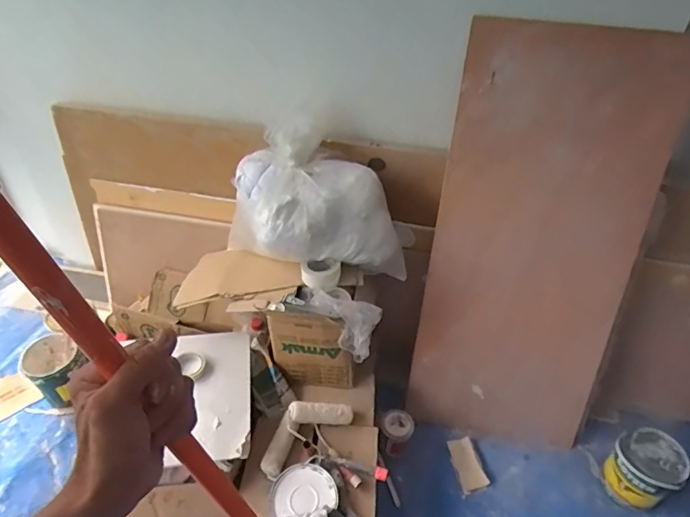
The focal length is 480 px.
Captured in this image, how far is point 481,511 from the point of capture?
1428 millimetres

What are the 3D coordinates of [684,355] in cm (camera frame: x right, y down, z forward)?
(109.9, 31.3, 154.6)

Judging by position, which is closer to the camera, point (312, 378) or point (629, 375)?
point (312, 378)

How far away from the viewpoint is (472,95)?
1289 millimetres

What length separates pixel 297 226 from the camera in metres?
1.253

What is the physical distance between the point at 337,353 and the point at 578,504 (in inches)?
34.21

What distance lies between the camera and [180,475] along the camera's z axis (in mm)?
1213

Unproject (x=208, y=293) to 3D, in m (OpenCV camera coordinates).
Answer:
(-0.413, 0.107, 1.441)

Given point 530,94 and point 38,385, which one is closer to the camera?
point 530,94

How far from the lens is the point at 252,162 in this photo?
1440 millimetres

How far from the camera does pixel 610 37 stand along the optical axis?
3.915 ft

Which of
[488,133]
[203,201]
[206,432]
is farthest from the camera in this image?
[203,201]

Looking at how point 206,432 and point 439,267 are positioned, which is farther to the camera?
point 439,267

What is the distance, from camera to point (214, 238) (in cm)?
175.2

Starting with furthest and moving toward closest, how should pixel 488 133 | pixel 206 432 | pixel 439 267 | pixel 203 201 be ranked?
pixel 203 201 → pixel 439 267 → pixel 488 133 → pixel 206 432

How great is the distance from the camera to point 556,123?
1.318 m

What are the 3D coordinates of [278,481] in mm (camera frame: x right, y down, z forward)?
(-172, 576, 1233)

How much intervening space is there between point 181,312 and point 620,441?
145.4 cm

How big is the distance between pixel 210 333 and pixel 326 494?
58.9 cm

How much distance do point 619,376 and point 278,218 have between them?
4.197 feet

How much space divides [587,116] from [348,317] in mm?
843

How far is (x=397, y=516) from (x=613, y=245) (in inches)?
39.50

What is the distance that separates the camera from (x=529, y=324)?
4.862 ft
